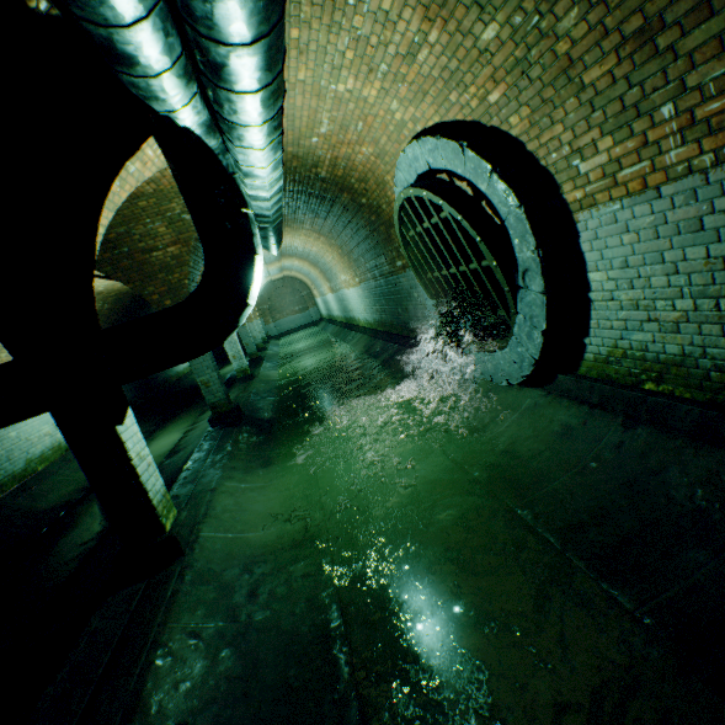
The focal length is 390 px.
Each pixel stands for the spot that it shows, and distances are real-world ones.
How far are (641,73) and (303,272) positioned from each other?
24.2 metres

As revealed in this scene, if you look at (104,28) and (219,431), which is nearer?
(104,28)

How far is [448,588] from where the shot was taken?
10.1 feet

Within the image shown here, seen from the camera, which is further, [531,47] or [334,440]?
[334,440]

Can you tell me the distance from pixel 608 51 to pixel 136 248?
751cm

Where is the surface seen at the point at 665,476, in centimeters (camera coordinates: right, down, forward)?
(228, 86, 299)

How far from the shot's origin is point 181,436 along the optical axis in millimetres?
11288

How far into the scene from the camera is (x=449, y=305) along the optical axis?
6.20m

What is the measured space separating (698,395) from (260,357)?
17.1m

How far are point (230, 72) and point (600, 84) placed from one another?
250 cm

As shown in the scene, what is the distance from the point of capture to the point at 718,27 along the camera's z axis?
6.63 feet

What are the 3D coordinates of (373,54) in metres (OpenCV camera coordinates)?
(0.11, -3.06, 3.84)

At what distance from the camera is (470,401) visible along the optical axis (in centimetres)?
582

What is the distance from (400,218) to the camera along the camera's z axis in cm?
575

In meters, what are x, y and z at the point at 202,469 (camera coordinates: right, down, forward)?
(-2.54, 1.69, 6.29)

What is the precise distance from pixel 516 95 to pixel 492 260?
147 cm

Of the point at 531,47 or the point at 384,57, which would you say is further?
the point at 384,57

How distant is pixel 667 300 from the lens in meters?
2.97

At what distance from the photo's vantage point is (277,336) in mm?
32966

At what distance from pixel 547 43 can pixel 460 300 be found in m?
3.39

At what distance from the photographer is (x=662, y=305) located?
3.03 meters

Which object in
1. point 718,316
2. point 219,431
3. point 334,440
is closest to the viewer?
point 718,316

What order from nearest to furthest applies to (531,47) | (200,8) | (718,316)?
(200,8), (718,316), (531,47)
